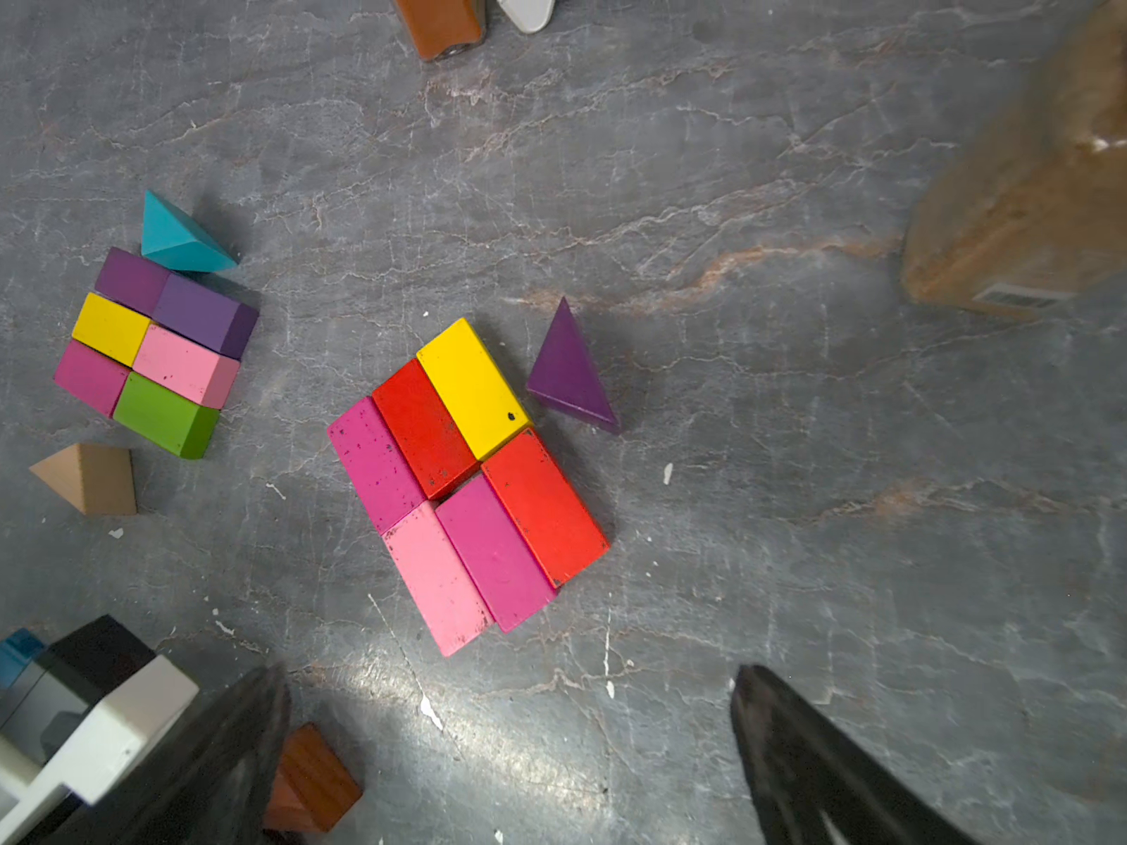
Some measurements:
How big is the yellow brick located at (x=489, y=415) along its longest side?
60 mm
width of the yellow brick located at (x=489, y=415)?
30 mm
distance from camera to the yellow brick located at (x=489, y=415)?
221 mm
